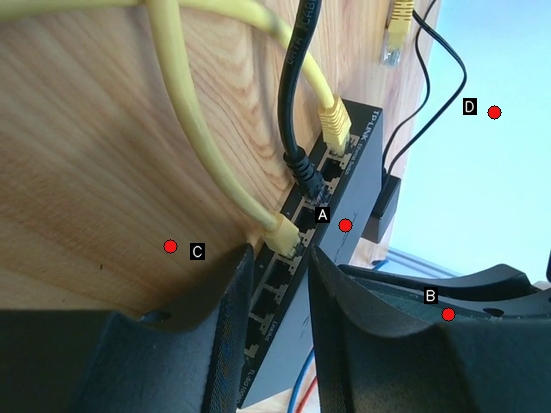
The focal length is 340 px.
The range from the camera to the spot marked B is 17.2 cm.
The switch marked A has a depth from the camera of 19.1 cm.
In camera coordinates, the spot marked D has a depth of 44.3 cm.
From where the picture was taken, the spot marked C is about 10.3 cm away.
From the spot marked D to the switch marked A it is 38.1 cm.
